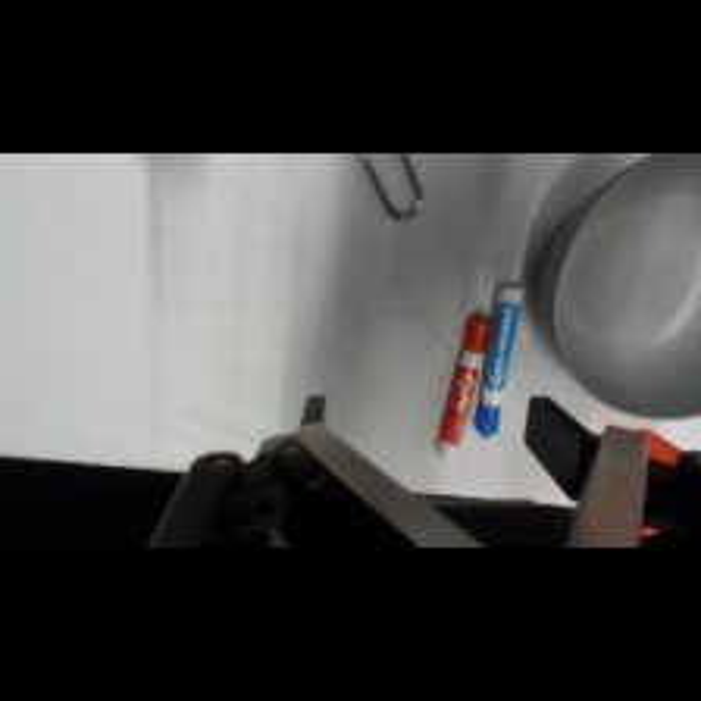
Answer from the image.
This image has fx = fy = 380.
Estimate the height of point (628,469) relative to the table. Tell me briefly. Measured up from the table, point (628,469) is at 8.5 inches.
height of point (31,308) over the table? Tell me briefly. Point (31,308) is 0.0 inches above the table.
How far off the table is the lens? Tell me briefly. The camera is 11.7 inches above the table.
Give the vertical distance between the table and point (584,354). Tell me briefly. Point (584,354) is 0.6 inches above the table.
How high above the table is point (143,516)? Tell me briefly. Point (143,516) is 0.0 inches above the table.
